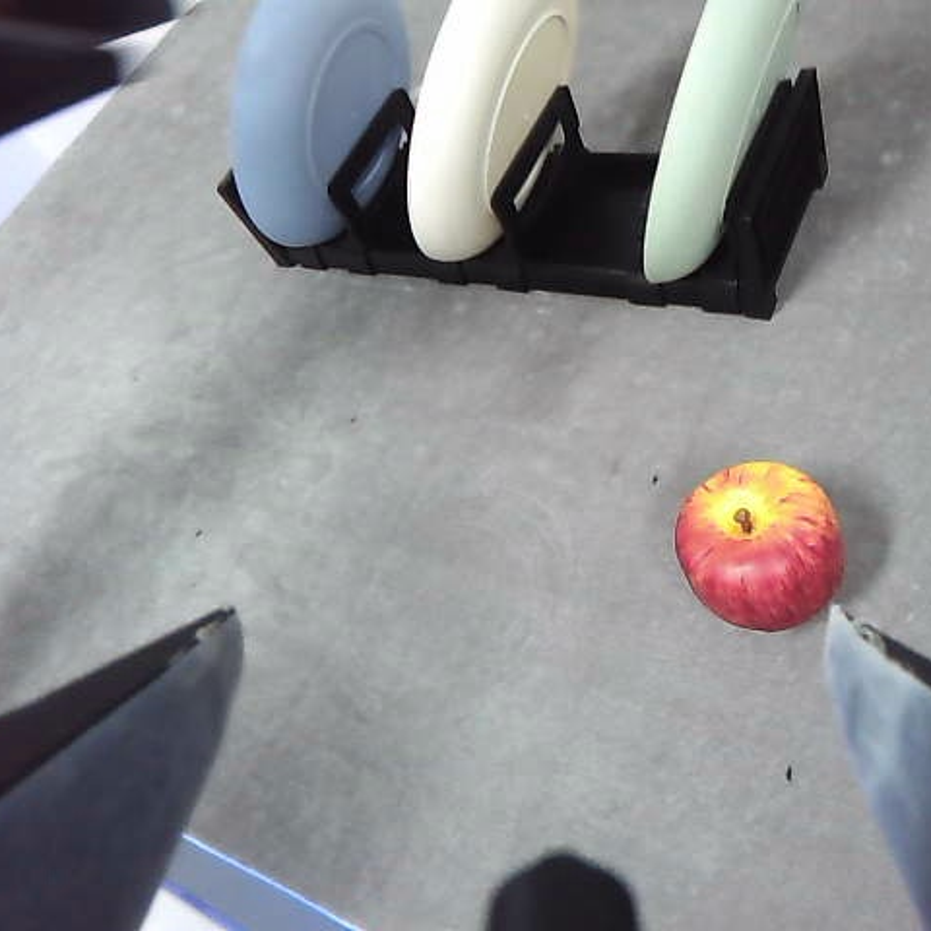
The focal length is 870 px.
1. Which side of the image has the plate near [319, 66] in it, right or left? Format: JSON
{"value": "left"}
2. If the photo were mistakenly rotated 180 degrees and then flipped top-to-bottom, which side of centre would the apple be on, left or right? Format: JSON
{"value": "left"}
